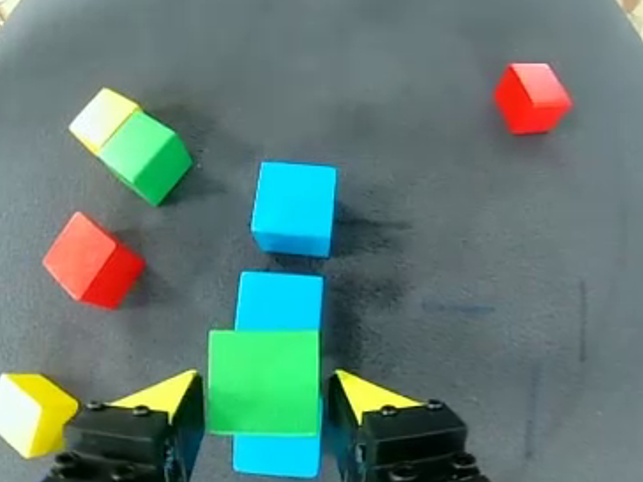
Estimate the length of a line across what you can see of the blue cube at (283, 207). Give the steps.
Actual span ~ 3.0 cm
Endpoints: (254, 204), (332, 212)
Apparent span = sqrt((332 - 254)**2 + (212 - 204)**2) = 78 px
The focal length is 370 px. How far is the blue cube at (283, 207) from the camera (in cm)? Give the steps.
Distance from the camera = focal length * actual span / apparent span = 370 * 3.0 / 78 = 14.2 cm
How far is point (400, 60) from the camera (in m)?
0.195
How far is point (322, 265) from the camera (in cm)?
16.3
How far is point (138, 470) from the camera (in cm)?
6.2
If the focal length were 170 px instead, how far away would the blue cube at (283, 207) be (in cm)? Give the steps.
Distance from the camera = focal length * actual span / apparent span = 170 * 3.0 / 78 = 6.5 cm
